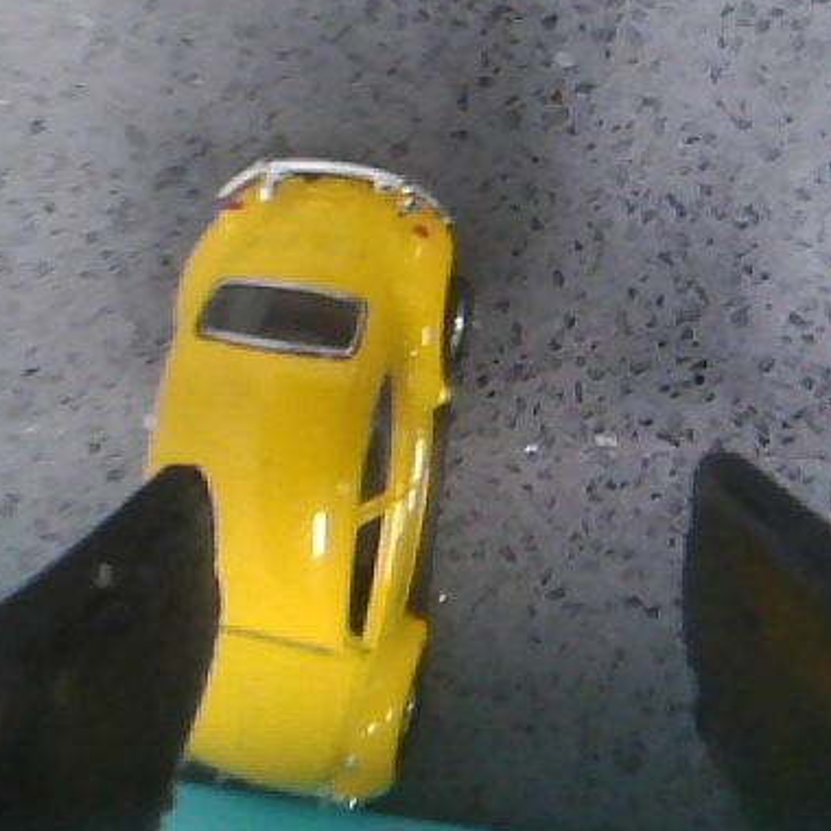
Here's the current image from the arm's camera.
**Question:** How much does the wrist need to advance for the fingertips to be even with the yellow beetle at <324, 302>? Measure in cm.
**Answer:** 4.8 cm

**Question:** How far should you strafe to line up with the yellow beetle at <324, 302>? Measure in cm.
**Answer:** left by 1.6 cm

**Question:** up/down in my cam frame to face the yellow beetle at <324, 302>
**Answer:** up

